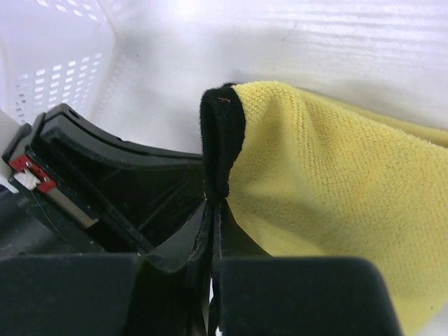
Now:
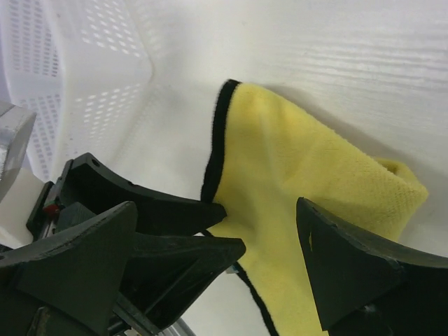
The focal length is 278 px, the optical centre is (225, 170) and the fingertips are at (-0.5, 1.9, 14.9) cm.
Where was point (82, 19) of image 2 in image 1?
out of view
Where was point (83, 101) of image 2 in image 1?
[31, 77]
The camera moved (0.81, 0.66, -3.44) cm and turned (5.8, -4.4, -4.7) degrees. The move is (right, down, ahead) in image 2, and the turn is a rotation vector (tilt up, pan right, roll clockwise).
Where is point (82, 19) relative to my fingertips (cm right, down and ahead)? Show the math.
Same point in image 1: out of view, so can't triangulate
Depth ≈ 25.6 cm
Right of the camera ≈ -13.3 cm
Down from the camera ≈ -14.1 cm
From the fingertips = (right, down, depth) − fingertips = (-13.3, -14.1, 25.6) − (-0.5, 1.9, 14.9) = (-12.8, -16.0, 10.7) cm
Between the fingers? no
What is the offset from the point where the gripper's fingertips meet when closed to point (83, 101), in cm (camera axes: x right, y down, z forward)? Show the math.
Same point in image 1: (31, 77)
Lens distortion: too large to triangulate
Depth ≈ 25.1 cm
Right of the camera ≈ -13.0 cm
Down from the camera ≈ -6.3 cm
From the fingertips = (right, down, depth) − fingertips = (-13.0, -6.3, 25.1) − (-0.5, 1.9, 14.9) = (-12.5, -8.2, 10.2) cm
Between the fingers? no
